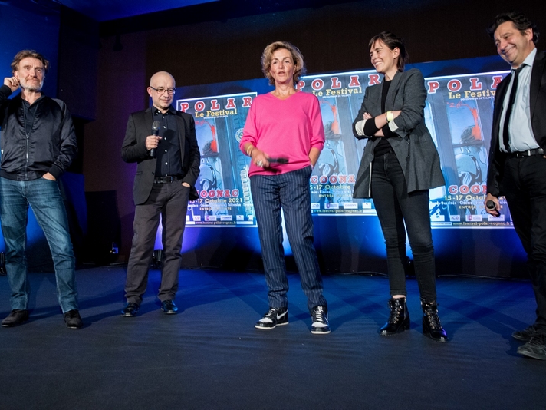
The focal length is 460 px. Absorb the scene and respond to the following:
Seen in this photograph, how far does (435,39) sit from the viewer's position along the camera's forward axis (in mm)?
5202

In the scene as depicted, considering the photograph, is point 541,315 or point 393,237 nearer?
point 541,315

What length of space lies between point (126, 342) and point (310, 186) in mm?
3487

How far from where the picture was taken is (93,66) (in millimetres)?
6487

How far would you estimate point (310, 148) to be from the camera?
264cm

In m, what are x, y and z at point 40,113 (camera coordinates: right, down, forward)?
(-1.39, -0.55, 2.80)

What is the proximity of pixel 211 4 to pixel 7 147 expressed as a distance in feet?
13.6

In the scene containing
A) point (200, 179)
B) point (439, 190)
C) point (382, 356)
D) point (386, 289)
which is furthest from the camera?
point (200, 179)

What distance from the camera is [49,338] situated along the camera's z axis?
2353 millimetres

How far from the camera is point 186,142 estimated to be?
10.8ft

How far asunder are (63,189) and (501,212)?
5.01 meters

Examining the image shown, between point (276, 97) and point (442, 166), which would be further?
point (442, 166)

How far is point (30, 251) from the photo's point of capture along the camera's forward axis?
214 inches

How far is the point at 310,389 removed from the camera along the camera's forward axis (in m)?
1.58

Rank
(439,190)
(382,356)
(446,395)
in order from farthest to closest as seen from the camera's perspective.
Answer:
(439,190)
(382,356)
(446,395)

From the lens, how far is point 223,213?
577 cm

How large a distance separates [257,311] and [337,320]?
587 mm

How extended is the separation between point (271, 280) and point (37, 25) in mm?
4903

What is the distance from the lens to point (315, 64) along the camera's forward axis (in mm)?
5600

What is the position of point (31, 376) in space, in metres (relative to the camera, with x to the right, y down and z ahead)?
(-0.91, 0.64, 1.76)

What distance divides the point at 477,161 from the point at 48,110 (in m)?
4.07

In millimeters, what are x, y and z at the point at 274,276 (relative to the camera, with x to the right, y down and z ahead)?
(11, 403, 2611)

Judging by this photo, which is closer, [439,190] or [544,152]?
[544,152]
